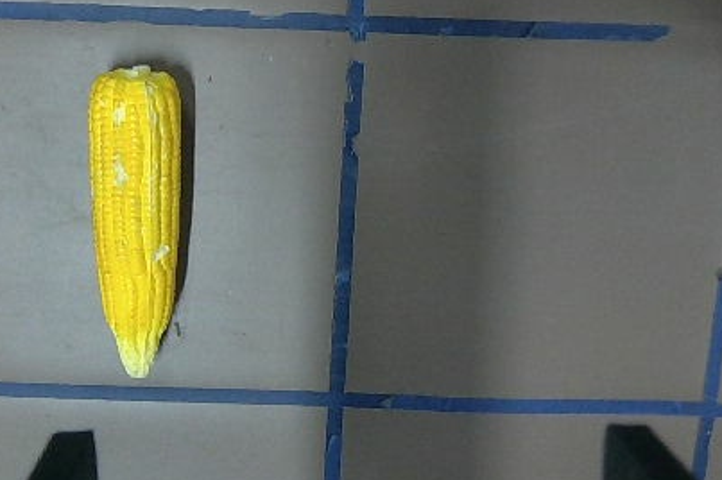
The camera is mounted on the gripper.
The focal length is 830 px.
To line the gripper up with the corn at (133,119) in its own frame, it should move 9.3 cm left and 4.2 cm up.
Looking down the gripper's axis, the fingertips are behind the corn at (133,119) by 29.0 cm.
